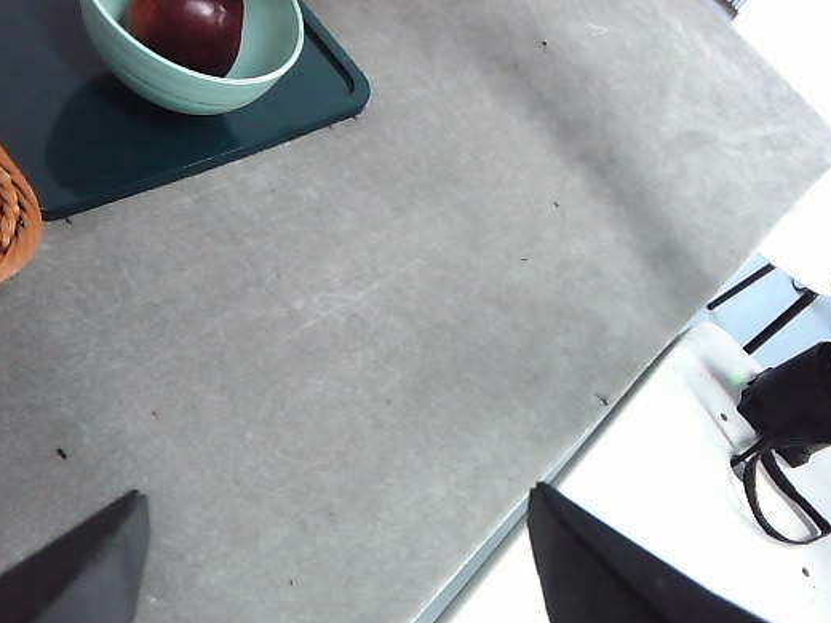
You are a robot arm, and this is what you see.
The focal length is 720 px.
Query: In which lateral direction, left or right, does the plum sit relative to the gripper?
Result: left
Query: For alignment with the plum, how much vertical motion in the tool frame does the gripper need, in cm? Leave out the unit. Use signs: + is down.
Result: -9.6
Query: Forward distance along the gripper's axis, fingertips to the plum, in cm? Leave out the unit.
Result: 31.1
